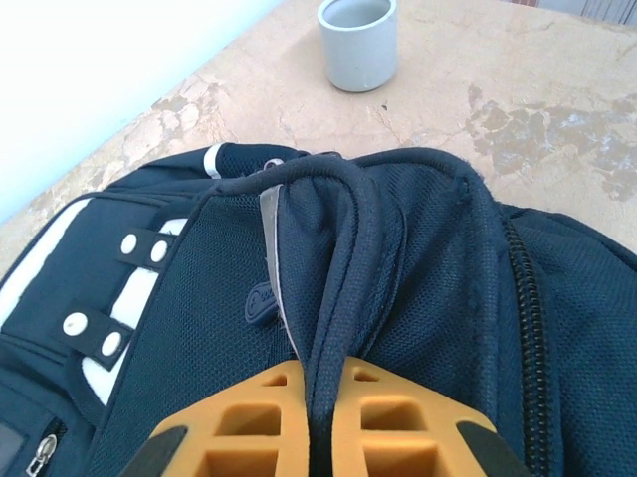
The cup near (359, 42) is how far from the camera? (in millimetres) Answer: ~356 mm
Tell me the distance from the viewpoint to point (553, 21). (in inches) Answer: ~16.4 in
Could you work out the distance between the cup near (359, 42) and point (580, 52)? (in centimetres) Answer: ~22.8 cm
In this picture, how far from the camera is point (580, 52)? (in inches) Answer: ~15.2 in
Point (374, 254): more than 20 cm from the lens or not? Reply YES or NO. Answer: NO
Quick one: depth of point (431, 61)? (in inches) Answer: ~16.4 in
